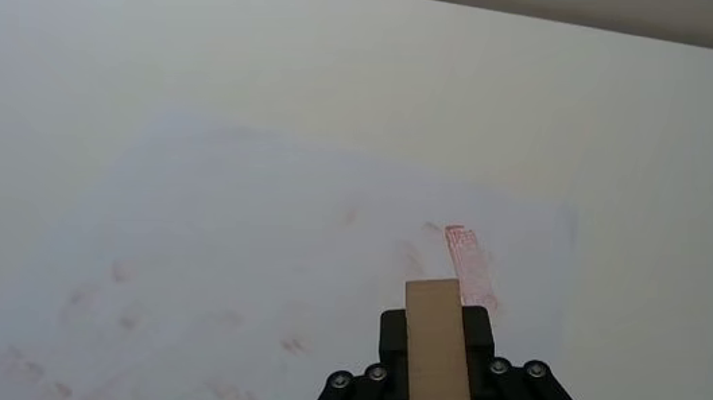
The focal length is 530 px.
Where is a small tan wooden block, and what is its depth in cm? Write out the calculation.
Location: (436, 321)
Edge pixels: (409, 356), (465, 353)
Span in the image = sqrt((465 - 409)^2 + (356 - 353)^2) = 56 px
True span ≈ 1.6 cm
Distance = focal length * true span / span in the image = 530 * 1.6 / 56 = 15.1 cm
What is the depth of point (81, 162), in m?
0.248
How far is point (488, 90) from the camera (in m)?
0.289
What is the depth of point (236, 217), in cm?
23.1
